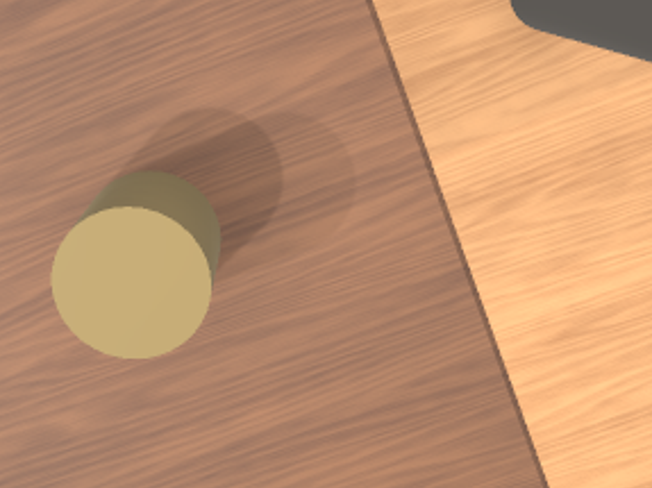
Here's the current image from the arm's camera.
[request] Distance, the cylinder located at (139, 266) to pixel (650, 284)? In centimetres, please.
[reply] 102.0 centimetres
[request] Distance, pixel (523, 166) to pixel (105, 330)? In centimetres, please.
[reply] 92.0 centimetres
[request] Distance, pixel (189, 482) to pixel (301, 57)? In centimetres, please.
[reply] 14.5 centimetres
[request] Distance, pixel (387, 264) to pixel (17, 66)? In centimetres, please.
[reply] 12.7 centimetres
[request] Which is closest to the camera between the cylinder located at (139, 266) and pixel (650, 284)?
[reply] The cylinder located at (139, 266)
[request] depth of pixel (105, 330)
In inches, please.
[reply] 9.8 inches
